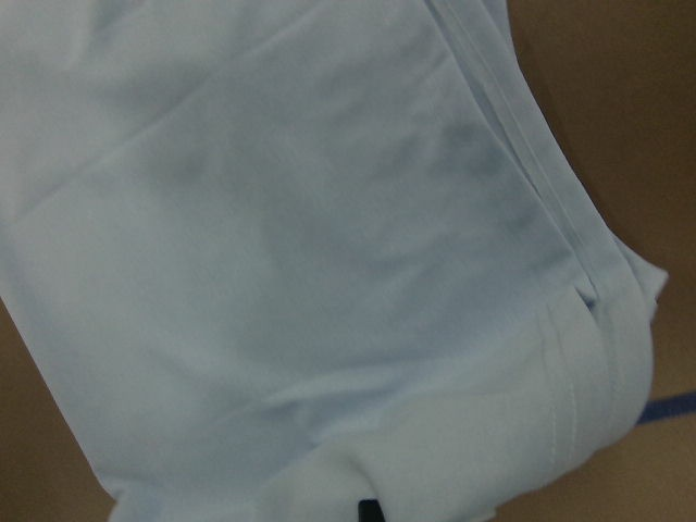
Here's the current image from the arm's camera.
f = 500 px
1. Point x=414, y=190 or point x=22, y=395, farther from camera?
point x=22, y=395
2. Could you work out the distance between point x=418, y=201 and point x=414, y=190?
about 0.6 centimeters
3. What's the camera's distance to point x=450, y=323?
about 25.5 centimeters
4. How much distance separates the camera from point x=365, y=120?
about 25.5 centimeters
5. How far is it from point x=22, y=395 over to point x=450, y=323?
about 29.3 centimeters
